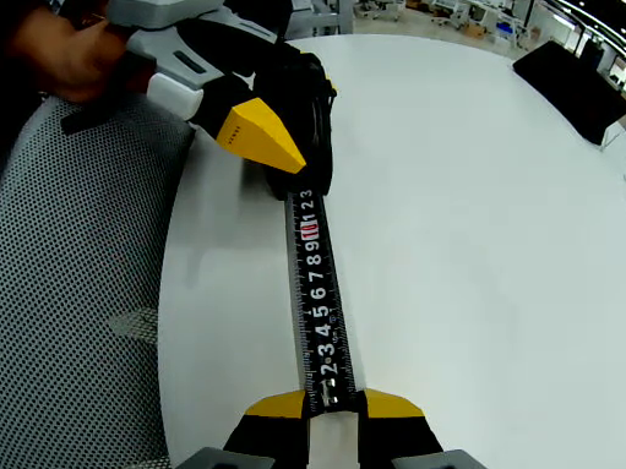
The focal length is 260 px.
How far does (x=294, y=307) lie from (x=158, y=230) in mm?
148

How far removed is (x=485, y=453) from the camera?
0.085m

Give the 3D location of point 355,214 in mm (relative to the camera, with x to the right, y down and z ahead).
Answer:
(29, -13, 173)

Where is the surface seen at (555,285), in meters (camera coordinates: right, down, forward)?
(0.184, 0.034, 0.130)

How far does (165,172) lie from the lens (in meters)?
0.224

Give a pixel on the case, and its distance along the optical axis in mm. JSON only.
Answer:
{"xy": [309, 116], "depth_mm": 143}

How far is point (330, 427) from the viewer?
109 millimetres

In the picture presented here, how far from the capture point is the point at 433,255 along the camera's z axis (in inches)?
6.03

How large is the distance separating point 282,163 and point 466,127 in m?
0.201

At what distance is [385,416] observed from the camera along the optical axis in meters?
0.072

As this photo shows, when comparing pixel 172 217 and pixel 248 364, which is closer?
pixel 248 364

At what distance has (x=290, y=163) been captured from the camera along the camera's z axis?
139 mm

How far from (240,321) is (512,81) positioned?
528mm

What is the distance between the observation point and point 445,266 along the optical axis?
0.488 feet

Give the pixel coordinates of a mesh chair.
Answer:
[64, 320]

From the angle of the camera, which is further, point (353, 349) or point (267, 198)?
point (267, 198)

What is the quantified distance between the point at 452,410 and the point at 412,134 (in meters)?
0.220

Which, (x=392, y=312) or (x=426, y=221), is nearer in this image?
(x=392, y=312)

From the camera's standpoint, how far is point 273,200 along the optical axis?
7.34 inches

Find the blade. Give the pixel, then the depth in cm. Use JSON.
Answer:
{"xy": [317, 283], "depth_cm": 12.6}
